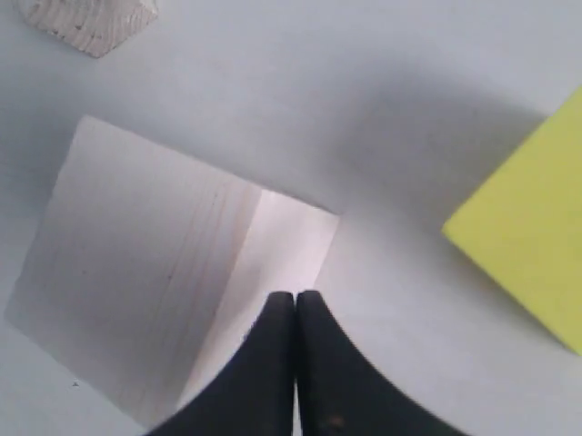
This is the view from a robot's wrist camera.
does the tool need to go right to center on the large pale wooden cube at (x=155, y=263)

No.

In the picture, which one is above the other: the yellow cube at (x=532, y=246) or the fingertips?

The yellow cube at (x=532, y=246).

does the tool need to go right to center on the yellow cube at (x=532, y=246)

Yes.

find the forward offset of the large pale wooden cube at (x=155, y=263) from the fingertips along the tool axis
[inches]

0.9 in.

